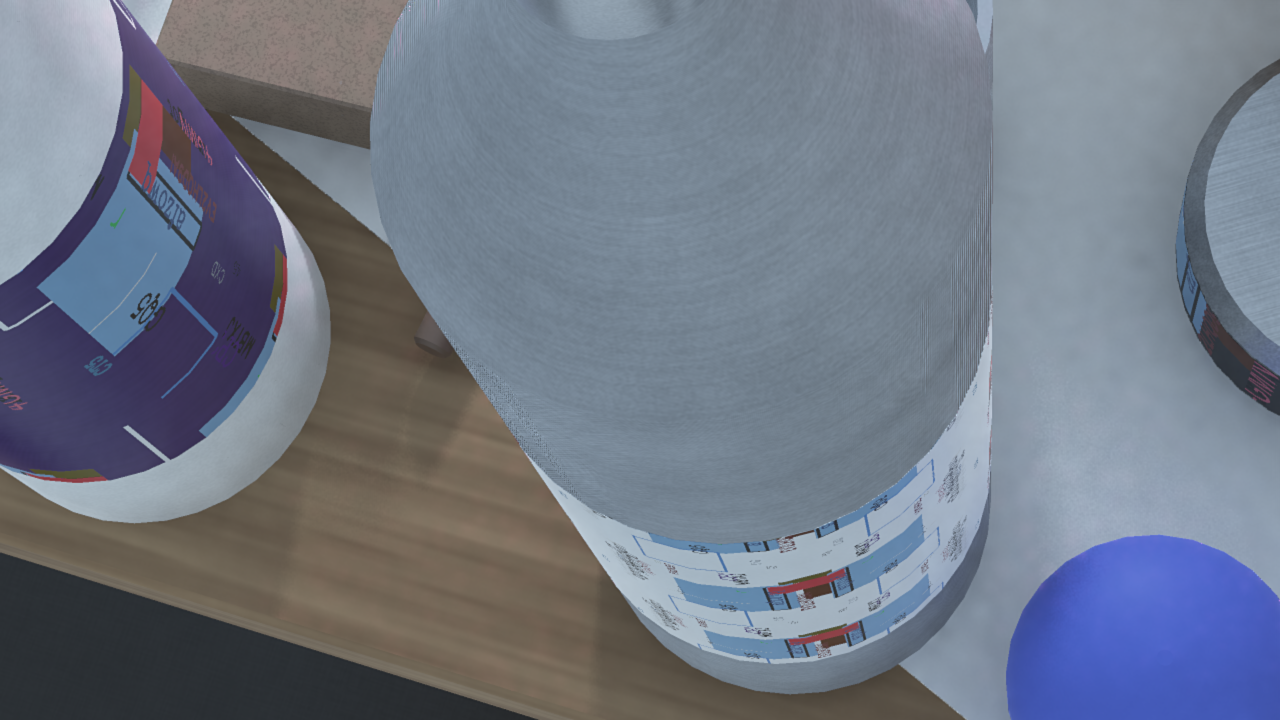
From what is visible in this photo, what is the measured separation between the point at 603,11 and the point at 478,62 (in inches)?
1.40

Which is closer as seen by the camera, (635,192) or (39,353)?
(635,192)

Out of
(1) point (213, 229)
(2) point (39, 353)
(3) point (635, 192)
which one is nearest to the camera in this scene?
(3) point (635, 192)

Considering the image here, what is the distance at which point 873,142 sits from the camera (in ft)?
1.10

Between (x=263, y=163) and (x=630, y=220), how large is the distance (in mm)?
316

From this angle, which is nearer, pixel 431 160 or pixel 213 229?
pixel 431 160

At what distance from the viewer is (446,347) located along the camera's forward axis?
23.56 inches

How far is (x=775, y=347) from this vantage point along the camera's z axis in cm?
34.4

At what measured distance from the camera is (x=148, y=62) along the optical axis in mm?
487

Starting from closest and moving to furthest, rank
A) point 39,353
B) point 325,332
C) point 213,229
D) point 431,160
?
point 431,160
point 39,353
point 213,229
point 325,332

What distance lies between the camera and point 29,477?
573mm

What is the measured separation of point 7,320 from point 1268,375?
0.859ft

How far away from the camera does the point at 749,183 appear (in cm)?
32.4

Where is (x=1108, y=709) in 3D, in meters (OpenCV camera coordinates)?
(0.091, 0.068, 0.506)

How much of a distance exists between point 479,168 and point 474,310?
0.03 m

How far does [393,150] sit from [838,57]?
67 millimetres

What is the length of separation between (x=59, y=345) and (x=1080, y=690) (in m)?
0.21

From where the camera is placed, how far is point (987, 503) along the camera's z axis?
547 mm

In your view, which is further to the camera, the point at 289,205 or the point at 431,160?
the point at 289,205

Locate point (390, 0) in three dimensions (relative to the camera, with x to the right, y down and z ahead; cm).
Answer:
(-5.8, -8.3, 60.0)

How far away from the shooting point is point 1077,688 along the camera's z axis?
51.0 cm

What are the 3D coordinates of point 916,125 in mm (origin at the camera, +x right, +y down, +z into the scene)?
(36, -31, 342)

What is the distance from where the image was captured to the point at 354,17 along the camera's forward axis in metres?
0.60
